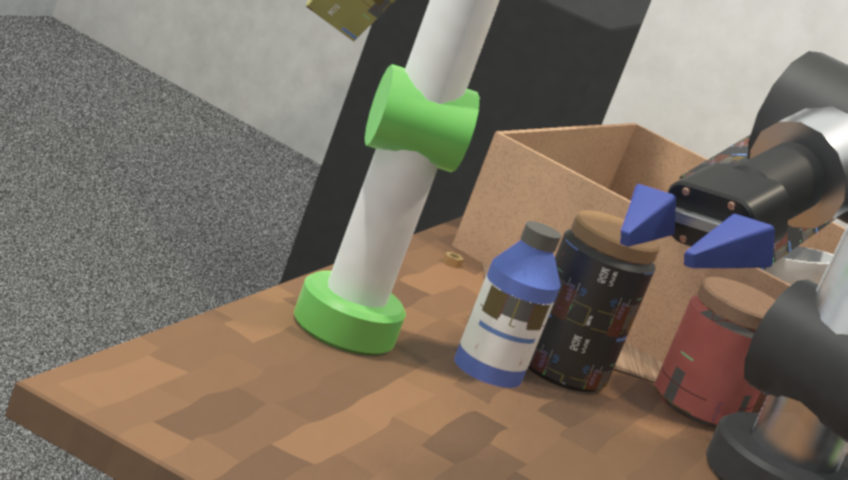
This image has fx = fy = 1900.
Is the distance from the camera to the jar near 713,352 smaller than the distance from the camera to the point at 393,453?
Options: Yes | No
No
How far is the nut near 453,260 from me, looking through this camera?
Options: 1.8 metres | 1.2 metres
1.8 metres
How far into the scene is the bottle near 511,309, counting from the camera?
Options: 2.2 metres | 0.7 metres | 1.0 metres | 1.5 metres
1.5 metres
So how far away from us is the point at 410,98 in this picture?
Options: 1.4 metres | 2.6 metres
1.4 metres
